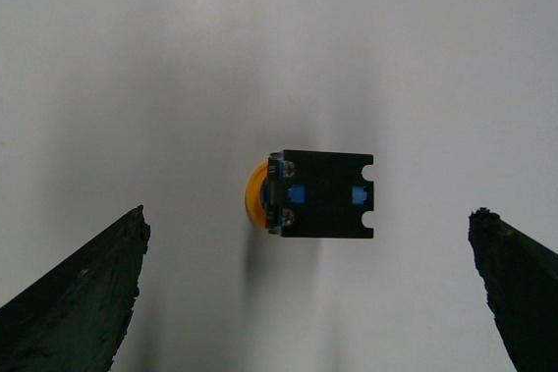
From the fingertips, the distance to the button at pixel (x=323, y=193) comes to 33 millimeters.
